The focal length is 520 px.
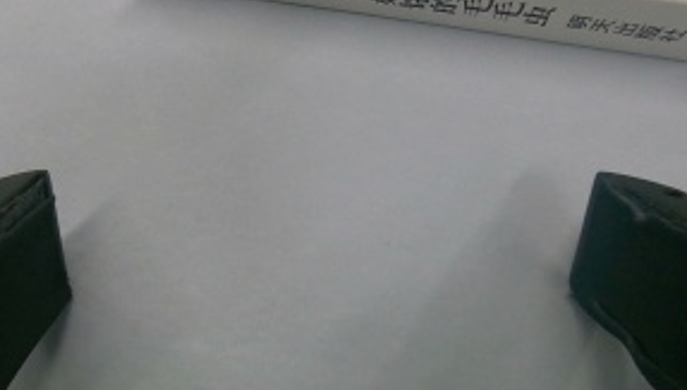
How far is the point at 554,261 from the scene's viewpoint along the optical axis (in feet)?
0.346

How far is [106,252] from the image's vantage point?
0.094 meters

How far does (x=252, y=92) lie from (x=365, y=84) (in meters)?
0.025

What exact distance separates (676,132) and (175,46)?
0.367 ft

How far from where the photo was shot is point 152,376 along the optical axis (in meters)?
0.087

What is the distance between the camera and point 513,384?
0.310 feet

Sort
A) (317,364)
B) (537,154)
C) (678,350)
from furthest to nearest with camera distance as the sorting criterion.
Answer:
(537,154), (317,364), (678,350)

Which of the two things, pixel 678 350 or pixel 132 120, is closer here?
pixel 678 350

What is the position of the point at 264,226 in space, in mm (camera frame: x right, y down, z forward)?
(-16, 6, 101)

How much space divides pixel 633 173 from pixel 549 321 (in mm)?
39

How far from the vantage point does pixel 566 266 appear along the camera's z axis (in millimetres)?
105

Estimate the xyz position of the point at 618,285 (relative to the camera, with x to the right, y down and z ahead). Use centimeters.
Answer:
(3.7, 1.2, 7.4)

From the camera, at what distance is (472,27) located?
4.97 inches

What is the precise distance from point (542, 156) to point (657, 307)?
5.2 cm

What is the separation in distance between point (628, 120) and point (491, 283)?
5.1cm

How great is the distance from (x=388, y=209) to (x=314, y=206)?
15mm

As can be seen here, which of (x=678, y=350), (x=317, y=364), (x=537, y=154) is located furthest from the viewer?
(x=537, y=154)

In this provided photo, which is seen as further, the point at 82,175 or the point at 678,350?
the point at 82,175

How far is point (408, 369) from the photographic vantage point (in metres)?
0.093

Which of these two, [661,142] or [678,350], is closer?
[678,350]

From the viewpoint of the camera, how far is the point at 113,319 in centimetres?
9.0

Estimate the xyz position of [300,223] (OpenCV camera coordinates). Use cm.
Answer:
(-0.9, 0.6, 10.2)

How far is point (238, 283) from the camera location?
9.5cm
